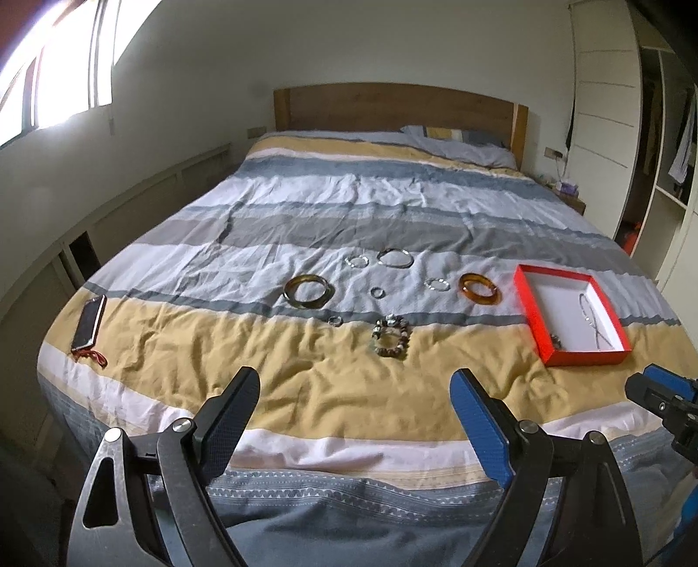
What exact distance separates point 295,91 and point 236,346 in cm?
193.3

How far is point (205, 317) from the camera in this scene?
1.248ft

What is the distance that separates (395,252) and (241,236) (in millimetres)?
361

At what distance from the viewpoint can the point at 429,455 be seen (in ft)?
0.715

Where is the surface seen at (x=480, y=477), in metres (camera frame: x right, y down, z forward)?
(0.120, 0.173, 0.195)

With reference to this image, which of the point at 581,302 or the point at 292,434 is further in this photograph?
the point at 581,302

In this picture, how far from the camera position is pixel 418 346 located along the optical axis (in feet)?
1.126

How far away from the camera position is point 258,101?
5.080 feet

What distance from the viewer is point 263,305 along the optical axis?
0.404m

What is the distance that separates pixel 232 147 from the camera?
180.0 centimetres

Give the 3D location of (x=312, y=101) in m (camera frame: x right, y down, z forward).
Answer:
(-0.303, -1.384, 1.523)

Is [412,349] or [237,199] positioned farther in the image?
[237,199]

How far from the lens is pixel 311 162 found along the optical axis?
1.195 meters

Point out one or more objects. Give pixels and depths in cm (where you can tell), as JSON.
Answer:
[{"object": "amber bangle", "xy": [479, 288]}, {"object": "wooden headboard", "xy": [399, 107], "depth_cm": 148.5}, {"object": "brown-green bangle", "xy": [308, 292]}, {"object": "thin silver bangle", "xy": [395, 257]}, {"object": "beaded bracelet", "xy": [391, 338]}, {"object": "red box", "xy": [533, 315], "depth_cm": 35.8}]

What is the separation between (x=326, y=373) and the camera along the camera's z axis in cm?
31.2

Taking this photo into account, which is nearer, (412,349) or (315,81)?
(412,349)

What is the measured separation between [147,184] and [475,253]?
161.1 centimetres

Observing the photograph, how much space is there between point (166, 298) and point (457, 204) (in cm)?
82.6
